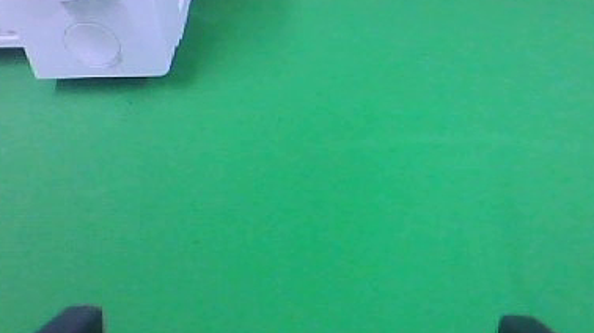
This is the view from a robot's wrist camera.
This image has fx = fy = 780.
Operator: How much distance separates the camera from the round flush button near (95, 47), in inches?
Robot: approx. 20.0 in
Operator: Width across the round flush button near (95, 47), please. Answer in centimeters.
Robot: approx. 3.4 cm
